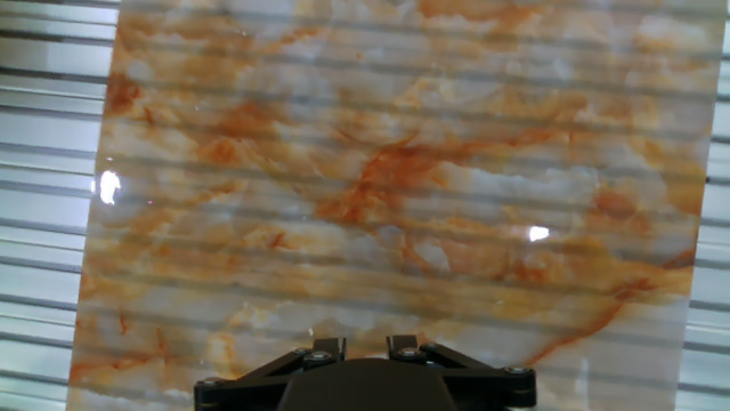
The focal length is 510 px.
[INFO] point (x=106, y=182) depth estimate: 54.4 cm.
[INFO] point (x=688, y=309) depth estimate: 49.5 cm.
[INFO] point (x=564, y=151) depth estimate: 50.6 cm.
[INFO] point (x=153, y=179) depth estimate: 54.0 cm.
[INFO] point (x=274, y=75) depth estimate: 53.2 cm.
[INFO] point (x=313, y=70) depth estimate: 52.8 cm.
